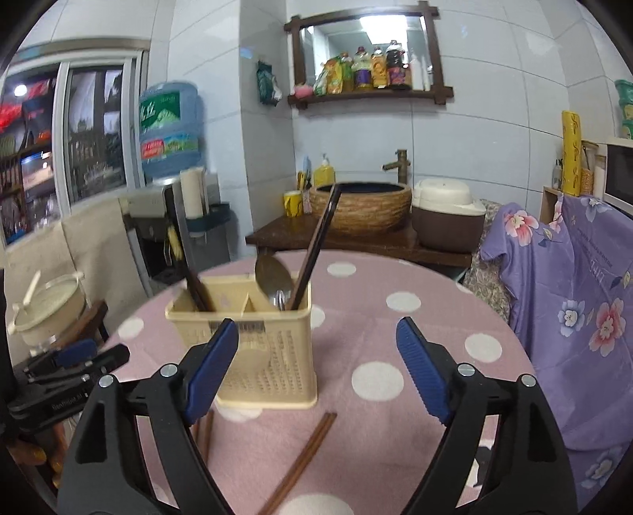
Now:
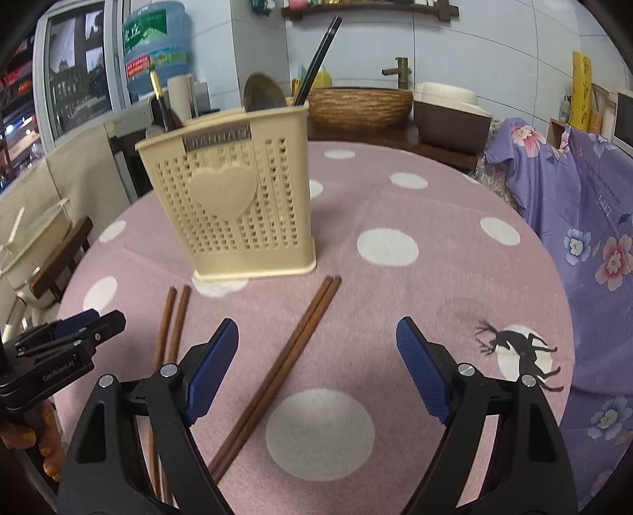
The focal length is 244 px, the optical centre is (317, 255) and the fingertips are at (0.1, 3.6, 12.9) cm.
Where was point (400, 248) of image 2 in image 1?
[388, 382]
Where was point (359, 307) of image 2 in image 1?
[350, 436]
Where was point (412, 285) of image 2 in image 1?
[394, 416]
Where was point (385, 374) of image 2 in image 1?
[366, 484]
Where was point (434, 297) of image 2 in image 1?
[411, 425]
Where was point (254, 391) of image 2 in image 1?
[270, 493]
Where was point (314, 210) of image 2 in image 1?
[317, 344]
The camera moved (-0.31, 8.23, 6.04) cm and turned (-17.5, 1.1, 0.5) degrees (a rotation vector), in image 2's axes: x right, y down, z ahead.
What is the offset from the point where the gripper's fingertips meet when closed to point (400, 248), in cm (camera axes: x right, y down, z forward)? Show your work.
Same point in image 1: (388, 382)
Lens distortion: too large to triangulate
Estimated depth ≈ 26.2 cm
Right of the camera ≈ 9.3 cm
Down from the camera ≈ -0.8 cm
Offset = (right, down, depth) - fingertips = (9.3, -0.8, 26.2) - (0.1, 3.6, 12.9) = (9.2, -4.4, 13.3) cm
Between the fingers? no
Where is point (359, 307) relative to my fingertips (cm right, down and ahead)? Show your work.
Same point in image 1: (350, 436)
Lens distortion: too large to triangulate
Estimated depth ≈ 20.6 cm
Right of the camera ≈ 3.7 cm
Down from the camera ≈ 4.5 cm
Offset = (right, down, depth) - fingertips = (3.7, 4.5, 20.6) - (0.1, 3.6, 12.9) = (3.6, 0.9, 7.7) cm
Between the fingers? no
